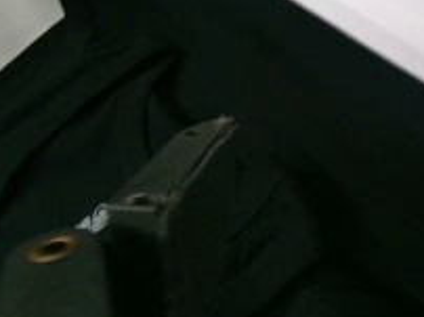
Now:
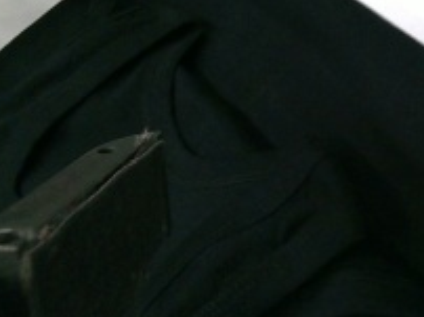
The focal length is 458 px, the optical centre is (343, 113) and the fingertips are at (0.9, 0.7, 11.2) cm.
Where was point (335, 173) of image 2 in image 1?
[297, 192]
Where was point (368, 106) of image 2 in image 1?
[333, 123]
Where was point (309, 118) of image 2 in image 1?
[275, 138]
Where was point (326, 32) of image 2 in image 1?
[294, 53]
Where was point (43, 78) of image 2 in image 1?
[22, 111]
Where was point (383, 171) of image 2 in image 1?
[344, 186]
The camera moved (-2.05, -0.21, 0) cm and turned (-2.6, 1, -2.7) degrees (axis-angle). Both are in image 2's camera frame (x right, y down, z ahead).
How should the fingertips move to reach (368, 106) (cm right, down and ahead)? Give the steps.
In image 1: (333, 123)
Lens distortion: small
Without the rotation = (333, 123) rotated by (2.6, -1, 2.7) degrees = (325, 102)
Disparity in x = 325 − 368 = -43 px
Pixels from centre = 325 − 343 = -18 px
Depth = (focal length × move right − pixels from centre × move ahead) ÷ disparity = (458 × (-2.05) − (-18) × 0) ÷ (-43) = (-938.9 − 0) ÷ (-43) = -938.9 ÷ (-43) = 21.8 cm
Right of the camera = (x − centre x) × depth ÷ focal length = (368 − 343) × 21.8 ÷ 458 = 1.2 cm
Down from the camera = (y − centre y) × depth ÷ focal length = (106 − 113) × 21.8 ÷ 458 = -0.3 cm
Offset = (right, down, depth) − fingertips = (1.2, -0.3, 21.8) − (0.9, 0.7, 11.2) = (0.3, -1.0, 10.6) cm
If I closed now, would that point be between the fingertips? no
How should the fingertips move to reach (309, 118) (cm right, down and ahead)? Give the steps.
In image 1: (275, 138)
Lens distortion: small
Without the rotation = (275, 138) rotated by (2.6, -1, 2.7) degrees = (266, 114)
Disparity in x = 266 − 309 = -43 px
Pixels from centre = 266 − 343 = -77 px
Depth = (focal length × move right − pixels from centre × move ahead) ÷ disparity = (458 × (-2.05) − (-77) × 0) ÷ (-43) = (-938.9 − 0) ÷ (-43) = -938.9 ÷ (-43) = 21.8 cm
Right of the camera = (x − centre x) × depth ÷ focal length = (309 − 343) × 21.8 ÷ 458 = -1.6 cm
Down from the camera = (y − centre y) × depth ÷ focal length = (118 − 113) × 21.8 ÷ 458 = 0.2 cm
Offset = (right, down, depth) − fingertips = (-1.6, 0.2, 21.8) − (0.9, 0.7, 11.2) = (-2.5, -0.5, 10.6) cm
If I closed now, would that point be between the fingertips? no
